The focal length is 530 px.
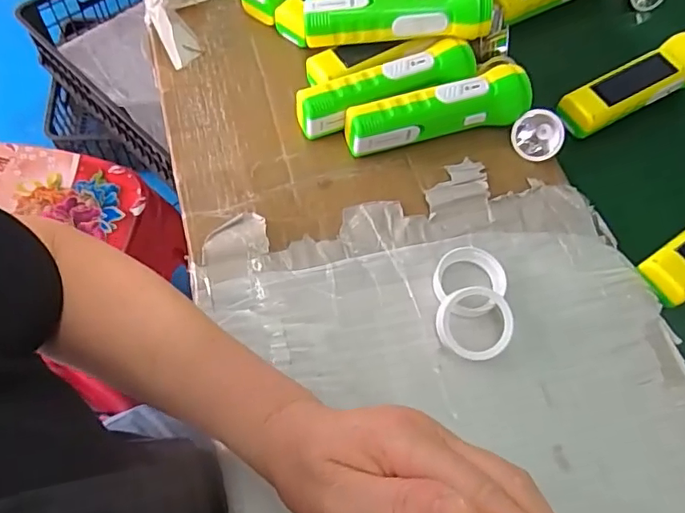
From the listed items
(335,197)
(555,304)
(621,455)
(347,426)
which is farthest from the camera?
(335,197)

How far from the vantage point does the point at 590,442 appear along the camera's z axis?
0.363 meters

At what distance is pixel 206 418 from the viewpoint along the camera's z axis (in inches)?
11.24

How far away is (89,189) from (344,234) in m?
0.431

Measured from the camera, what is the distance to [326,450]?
23.1 cm

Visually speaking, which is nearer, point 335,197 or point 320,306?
point 320,306

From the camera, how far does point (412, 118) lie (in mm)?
440

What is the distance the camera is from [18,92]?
1.661 m

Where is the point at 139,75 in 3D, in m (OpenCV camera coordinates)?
(-0.470, -0.419, 1.231)

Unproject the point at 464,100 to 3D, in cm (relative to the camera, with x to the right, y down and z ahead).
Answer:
(10.0, -12.8, 44.2)

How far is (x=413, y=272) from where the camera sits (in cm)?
42.0

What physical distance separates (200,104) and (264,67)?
3.07 inches

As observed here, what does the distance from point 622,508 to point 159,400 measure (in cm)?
29.8

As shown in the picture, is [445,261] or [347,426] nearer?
[347,426]

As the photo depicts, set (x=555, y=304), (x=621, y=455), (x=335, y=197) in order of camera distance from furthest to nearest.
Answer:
(x=335, y=197) → (x=555, y=304) → (x=621, y=455)

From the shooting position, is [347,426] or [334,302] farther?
[334,302]

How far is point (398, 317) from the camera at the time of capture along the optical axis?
15.78 inches

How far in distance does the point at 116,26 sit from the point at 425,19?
105.4 centimetres

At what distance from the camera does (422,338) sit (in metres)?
0.395

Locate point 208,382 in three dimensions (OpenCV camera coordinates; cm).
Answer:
(-7.2, 6.8, 28.4)

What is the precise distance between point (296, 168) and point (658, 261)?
29.4 centimetres

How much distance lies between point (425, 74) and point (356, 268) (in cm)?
17.7

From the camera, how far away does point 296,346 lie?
379mm
